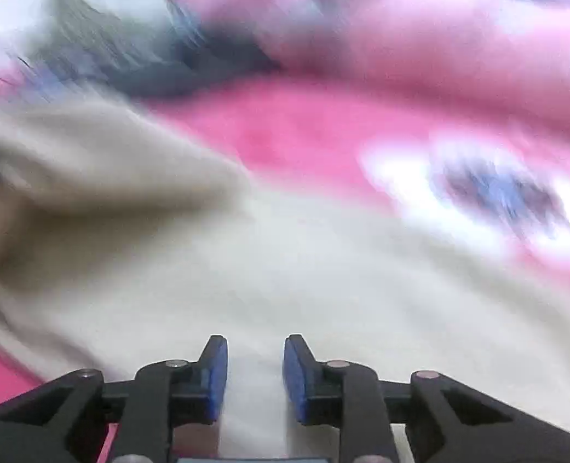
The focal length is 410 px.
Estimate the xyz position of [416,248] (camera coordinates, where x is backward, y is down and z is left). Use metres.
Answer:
(-0.222, 0.009, -0.074)

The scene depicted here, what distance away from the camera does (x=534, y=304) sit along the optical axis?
0.584 feet

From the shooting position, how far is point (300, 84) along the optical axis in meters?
0.701

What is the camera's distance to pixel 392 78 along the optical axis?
1.988 feet

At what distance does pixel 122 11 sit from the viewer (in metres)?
1.184

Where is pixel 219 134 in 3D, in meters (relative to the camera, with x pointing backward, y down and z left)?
(-0.489, -0.120, 0.079)

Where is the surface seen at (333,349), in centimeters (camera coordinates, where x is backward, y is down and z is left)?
(-16.2, 4.8, -2.0)

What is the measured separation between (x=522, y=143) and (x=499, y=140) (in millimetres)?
37

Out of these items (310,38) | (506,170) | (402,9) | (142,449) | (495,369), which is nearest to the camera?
(142,449)

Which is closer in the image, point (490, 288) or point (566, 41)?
point (490, 288)

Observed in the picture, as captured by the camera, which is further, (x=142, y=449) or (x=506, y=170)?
(x=506, y=170)

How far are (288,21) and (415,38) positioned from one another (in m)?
0.237

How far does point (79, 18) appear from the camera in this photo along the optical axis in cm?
92.2

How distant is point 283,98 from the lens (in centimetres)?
62.3

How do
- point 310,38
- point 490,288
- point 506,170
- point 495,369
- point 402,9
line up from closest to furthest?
point 495,369 → point 490,288 → point 506,170 → point 402,9 → point 310,38

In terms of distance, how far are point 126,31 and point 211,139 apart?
2.528 feet

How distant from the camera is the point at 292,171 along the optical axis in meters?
0.392

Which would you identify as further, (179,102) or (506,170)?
(179,102)

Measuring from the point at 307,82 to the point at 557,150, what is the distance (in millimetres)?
446

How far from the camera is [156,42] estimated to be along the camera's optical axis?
102.5 cm

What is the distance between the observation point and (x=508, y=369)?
0.149m

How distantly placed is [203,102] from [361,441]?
0.624 metres

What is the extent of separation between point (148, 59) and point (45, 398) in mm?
674
